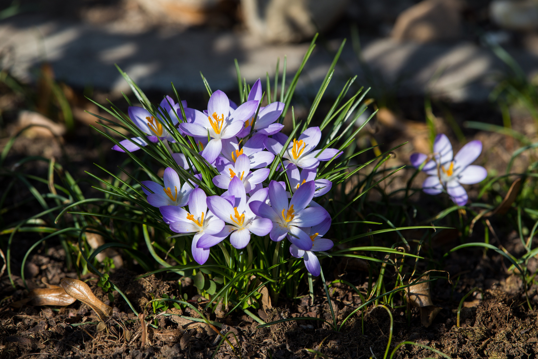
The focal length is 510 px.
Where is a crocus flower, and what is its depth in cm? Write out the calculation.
Pixel: (219, 123)
Edges: (202, 152), (255, 100)
Apparent size = sqrt((255 - 202)**2 + (152 - 100)**2) = 74 px
Actual size ~ 4.7 cm
Depth = focal length * actual size / apparent size = 510 * 4.7 / 74 = 32.4 cm
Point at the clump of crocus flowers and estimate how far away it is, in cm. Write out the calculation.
Pixel: (240, 176)
Edges: (129, 115), (329, 226)
Apparent size = sqrt((329 - 129)**2 + (226 - 115)**2) = 229 px
Actual size ~ 14.1 cm
Depth = focal length * actual size / apparent size = 510 * 14.1 / 229 = 31.4 cm
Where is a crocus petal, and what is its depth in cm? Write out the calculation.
Pixel: (309, 216)
Edges: (289, 222), (326, 211)
Apparent size = sqrt((326 - 289)**2 + (222 - 211)**2) = 39 px
Actual size ~ 2.3 cm
Depth = focal length * actual size / apparent size = 510 * 2.3 / 39 = 30.1 cm
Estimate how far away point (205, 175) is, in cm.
32.7
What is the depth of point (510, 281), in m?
0.416
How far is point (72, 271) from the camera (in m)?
0.418
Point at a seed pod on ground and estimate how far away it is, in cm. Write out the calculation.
Pixel: (85, 296)
Edges: (62, 279), (110, 315)
Apparent size = sqrt((110 - 62)**2 + (315 - 279)**2) = 60 px
Actual size ~ 4.1 cm
Depth = focal length * actual size / apparent size = 510 * 4.1 / 60 = 34.9 cm
